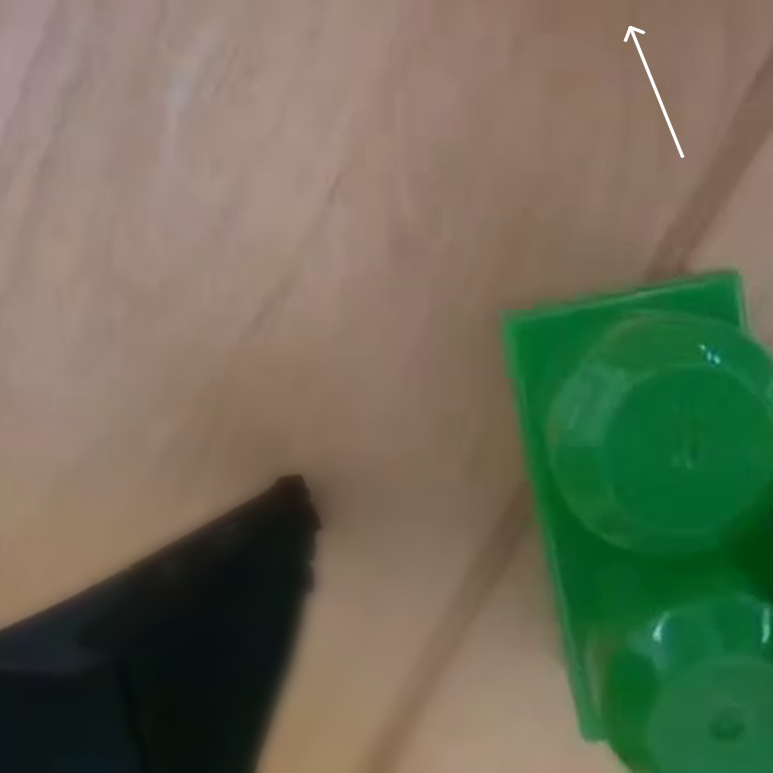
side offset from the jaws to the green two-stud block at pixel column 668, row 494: 0.011 meters to the right
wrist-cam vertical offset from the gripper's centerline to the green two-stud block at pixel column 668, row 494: 0.019 meters up
